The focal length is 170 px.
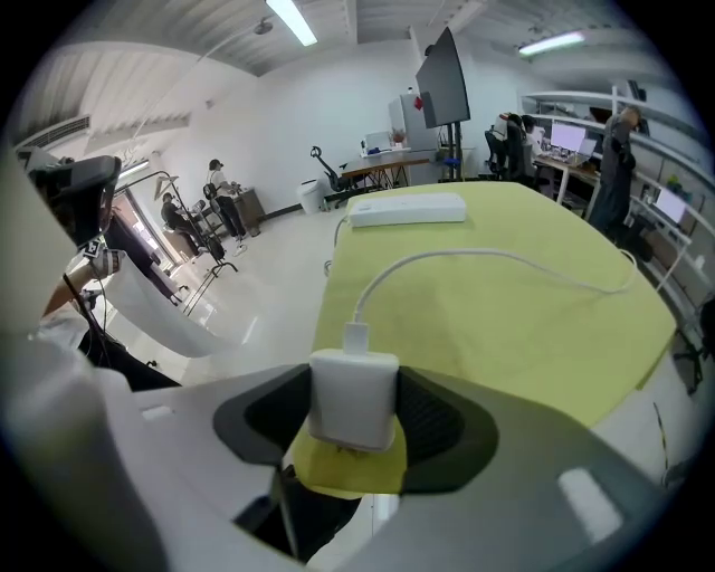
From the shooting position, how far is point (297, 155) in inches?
98.24

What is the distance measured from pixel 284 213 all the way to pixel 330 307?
12.297ft

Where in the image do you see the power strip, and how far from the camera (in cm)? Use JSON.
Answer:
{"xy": [406, 209], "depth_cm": 26.0}

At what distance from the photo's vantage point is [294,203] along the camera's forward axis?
314.2 cm

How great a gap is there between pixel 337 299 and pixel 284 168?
3.527 m

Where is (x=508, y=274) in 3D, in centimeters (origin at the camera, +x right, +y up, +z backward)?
(18.2, 1.1, -15.9)

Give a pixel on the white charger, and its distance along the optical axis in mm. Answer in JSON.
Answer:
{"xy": [353, 397], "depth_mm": 79}

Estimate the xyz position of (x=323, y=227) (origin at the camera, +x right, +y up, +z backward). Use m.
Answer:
(-0.452, 0.789, -2.266)

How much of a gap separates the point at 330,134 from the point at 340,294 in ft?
10.761

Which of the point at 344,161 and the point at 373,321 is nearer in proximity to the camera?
the point at 373,321

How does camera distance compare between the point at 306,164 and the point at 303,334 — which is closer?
the point at 303,334

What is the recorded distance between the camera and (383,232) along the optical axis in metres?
0.277

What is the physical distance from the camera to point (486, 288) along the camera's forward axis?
15.5 cm

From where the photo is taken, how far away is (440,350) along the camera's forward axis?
126 millimetres

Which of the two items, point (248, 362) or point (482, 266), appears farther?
point (248, 362)

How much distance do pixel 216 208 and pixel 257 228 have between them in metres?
0.827

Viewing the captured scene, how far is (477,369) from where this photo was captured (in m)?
0.106

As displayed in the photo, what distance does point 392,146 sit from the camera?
5.612 feet

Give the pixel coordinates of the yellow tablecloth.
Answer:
(525, 335)

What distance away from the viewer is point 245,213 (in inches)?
106.13
